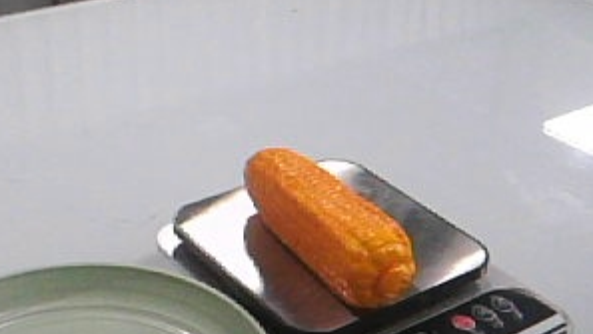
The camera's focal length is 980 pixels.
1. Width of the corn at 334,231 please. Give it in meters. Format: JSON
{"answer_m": 0.044}
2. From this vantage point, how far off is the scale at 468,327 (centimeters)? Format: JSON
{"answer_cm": 50.1}
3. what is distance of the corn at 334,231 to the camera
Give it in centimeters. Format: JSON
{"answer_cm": 48.6}
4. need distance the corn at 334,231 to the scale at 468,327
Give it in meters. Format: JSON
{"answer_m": 0.087}
